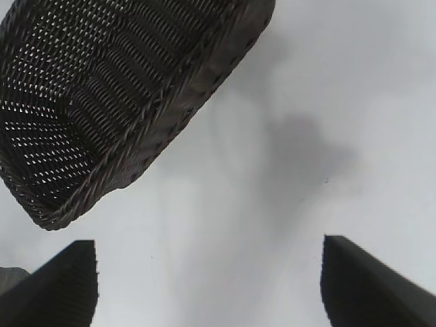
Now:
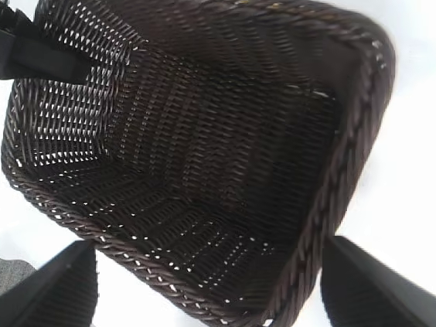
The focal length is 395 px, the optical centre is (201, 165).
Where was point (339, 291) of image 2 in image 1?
on the gripper
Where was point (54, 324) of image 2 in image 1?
on the gripper
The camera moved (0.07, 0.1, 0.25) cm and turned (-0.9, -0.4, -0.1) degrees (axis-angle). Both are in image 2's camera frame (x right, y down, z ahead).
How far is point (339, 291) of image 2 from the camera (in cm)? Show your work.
Same point in image 1: it moves with the camera, so can't triangulate
Depth ≈ 10.8 cm
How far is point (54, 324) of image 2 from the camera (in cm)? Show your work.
Same point in image 1: it moves with the camera, so can't triangulate
Depth ≈ 9.2 cm
